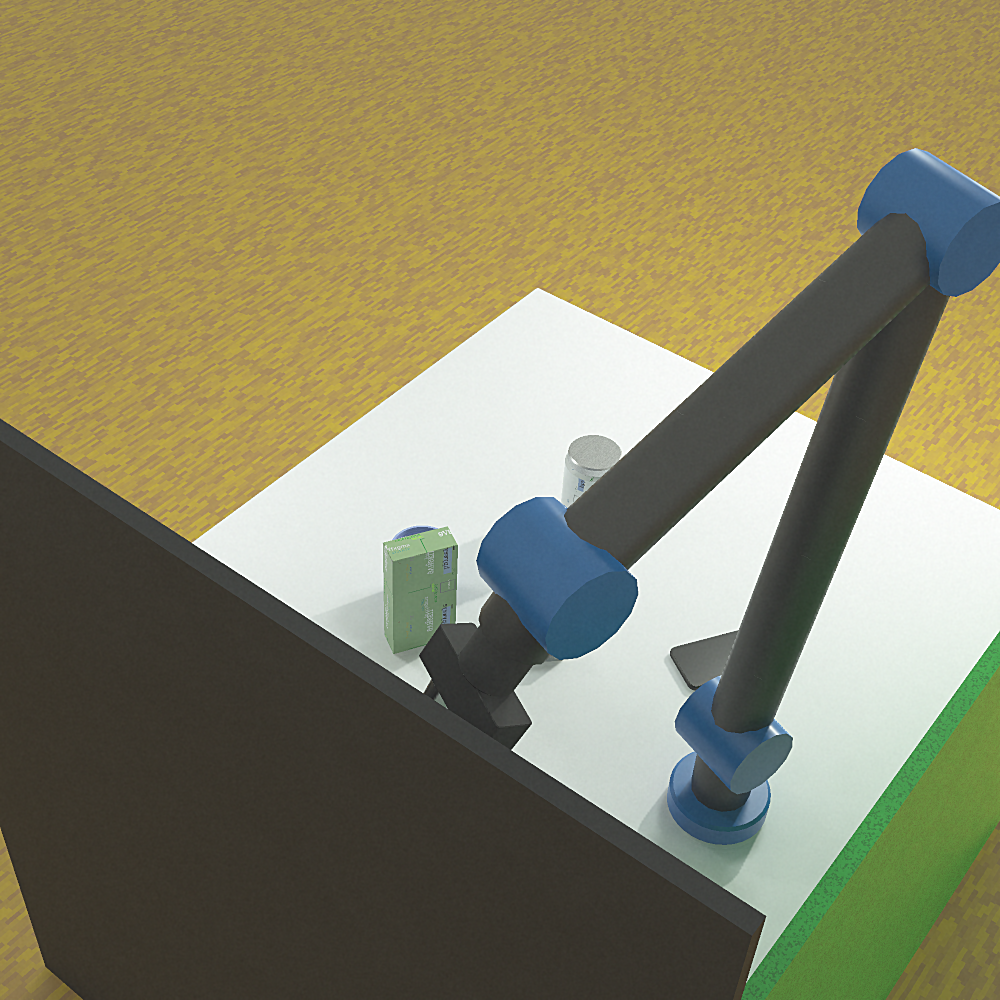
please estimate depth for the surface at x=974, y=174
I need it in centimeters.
Approx. 418 cm.
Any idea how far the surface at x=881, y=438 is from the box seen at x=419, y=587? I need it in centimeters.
Approx. 69 cm.
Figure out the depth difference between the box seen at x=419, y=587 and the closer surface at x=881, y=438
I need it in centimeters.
Approx. 48 cm.
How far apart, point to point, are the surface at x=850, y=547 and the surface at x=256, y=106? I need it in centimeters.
Approx. 272 cm.
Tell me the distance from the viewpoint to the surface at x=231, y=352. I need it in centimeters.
Approx. 347 cm.
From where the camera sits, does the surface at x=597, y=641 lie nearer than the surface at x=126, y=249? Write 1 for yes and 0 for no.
1
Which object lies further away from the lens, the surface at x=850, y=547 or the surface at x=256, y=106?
The surface at x=256, y=106.
